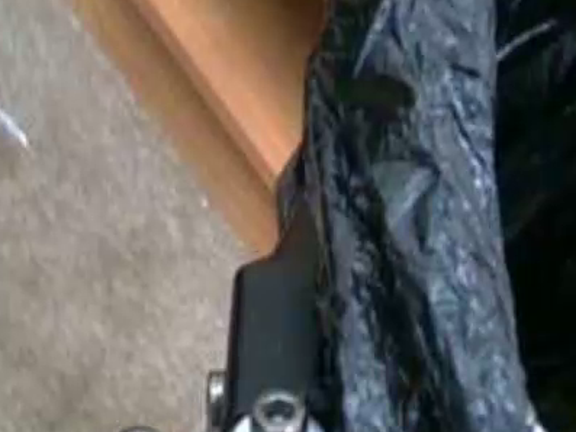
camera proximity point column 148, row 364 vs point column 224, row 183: point column 148, row 364
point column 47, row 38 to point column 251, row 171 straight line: 7.5 inches
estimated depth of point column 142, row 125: 24.6 inches
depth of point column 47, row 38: 23.4 inches
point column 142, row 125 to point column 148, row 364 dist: 7.1 inches
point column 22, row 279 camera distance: 18.6 inches
